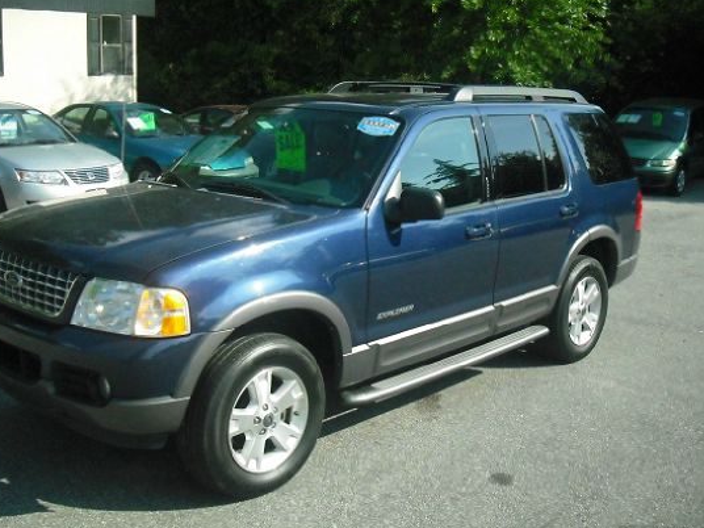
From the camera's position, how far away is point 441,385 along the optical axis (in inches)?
230

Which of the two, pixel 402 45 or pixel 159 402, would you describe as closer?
pixel 159 402

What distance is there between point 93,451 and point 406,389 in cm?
160

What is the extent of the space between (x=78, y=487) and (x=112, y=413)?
0.64 metres

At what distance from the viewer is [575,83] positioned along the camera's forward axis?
21.0m

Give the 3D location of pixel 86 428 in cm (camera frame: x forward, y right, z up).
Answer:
(388, -112, -69)

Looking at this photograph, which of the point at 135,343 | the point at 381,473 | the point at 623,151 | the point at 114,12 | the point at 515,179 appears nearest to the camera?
the point at 135,343

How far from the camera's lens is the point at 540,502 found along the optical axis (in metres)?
4.26

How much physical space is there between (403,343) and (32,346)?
1.86m

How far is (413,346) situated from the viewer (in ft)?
16.1

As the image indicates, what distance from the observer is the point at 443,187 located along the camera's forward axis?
508 cm

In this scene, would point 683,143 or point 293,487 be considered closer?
point 293,487

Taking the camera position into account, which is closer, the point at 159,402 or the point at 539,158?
the point at 159,402

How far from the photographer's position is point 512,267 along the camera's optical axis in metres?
5.56

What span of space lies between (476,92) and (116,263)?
273 cm

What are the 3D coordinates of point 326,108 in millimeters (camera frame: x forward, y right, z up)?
(5225, -145, 883)

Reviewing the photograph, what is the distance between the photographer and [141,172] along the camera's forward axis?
44.5 feet

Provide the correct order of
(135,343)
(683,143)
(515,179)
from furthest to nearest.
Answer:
(683,143), (515,179), (135,343)

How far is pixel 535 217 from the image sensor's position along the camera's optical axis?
5694mm

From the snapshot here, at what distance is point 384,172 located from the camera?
4.74 m

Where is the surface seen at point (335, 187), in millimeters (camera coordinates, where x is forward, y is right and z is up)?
(4796, -85, 400)

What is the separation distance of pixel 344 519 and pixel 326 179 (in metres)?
1.77

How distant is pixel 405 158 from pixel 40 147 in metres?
7.48
